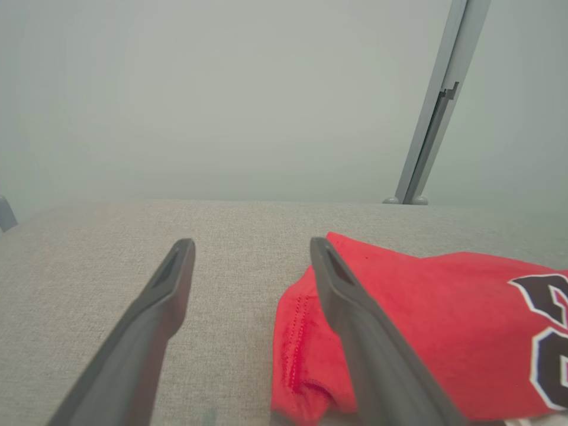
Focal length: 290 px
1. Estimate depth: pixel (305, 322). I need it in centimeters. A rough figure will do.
17
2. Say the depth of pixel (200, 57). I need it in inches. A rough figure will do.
21
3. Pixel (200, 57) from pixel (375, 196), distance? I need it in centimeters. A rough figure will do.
50
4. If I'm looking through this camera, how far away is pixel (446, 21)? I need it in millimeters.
565
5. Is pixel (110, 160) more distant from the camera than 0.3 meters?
yes
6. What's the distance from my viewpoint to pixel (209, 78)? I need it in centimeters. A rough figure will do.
57
